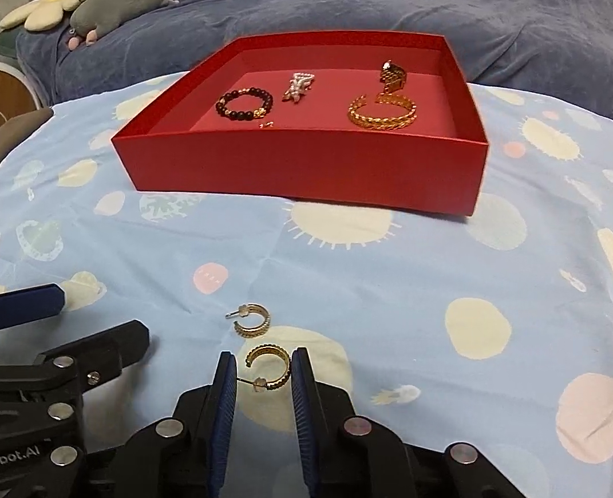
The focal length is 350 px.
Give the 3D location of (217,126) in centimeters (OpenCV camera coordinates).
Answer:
(-7.8, -11.2, 29.9)

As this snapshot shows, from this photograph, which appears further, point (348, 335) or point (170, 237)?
point (170, 237)

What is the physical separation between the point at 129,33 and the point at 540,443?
1.198 metres

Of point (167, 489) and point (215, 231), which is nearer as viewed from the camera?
point (167, 489)

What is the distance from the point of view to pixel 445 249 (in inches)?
7.18

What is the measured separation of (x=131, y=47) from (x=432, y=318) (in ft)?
3.427

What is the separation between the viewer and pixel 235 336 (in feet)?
0.514

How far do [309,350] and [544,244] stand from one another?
154 mm

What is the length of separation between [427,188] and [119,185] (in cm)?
22.8

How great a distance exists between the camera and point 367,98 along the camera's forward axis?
0.307 m

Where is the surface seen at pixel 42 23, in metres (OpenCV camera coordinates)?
(-0.892, -0.835, 0.787)

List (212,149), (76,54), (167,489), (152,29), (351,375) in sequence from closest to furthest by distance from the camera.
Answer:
1. (167,489)
2. (351,375)
3. (212,149)
4. (152,29)
5. (76,54)

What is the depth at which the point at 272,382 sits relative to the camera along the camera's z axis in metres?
0.141

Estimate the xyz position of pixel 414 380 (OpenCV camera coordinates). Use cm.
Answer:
(4.6, 5.4, 13.6)

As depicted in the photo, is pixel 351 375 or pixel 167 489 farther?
pixel 351 375

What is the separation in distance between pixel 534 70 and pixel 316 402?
2.794 feet

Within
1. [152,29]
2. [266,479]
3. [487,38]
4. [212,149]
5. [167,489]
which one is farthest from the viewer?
[152,29]

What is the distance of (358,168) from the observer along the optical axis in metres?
0.187

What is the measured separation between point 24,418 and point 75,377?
0.097ft

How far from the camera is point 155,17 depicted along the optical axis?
860mm

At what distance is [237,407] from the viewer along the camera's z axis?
133mm

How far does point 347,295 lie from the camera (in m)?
0.168

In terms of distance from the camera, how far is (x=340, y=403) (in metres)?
0.092
